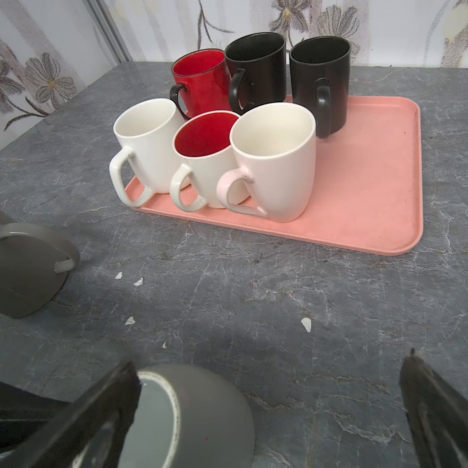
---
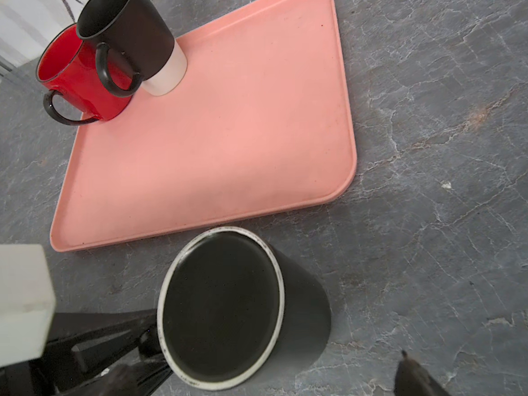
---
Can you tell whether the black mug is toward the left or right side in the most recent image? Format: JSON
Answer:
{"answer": "left"}
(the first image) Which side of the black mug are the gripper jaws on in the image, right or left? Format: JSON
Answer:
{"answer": "left"}
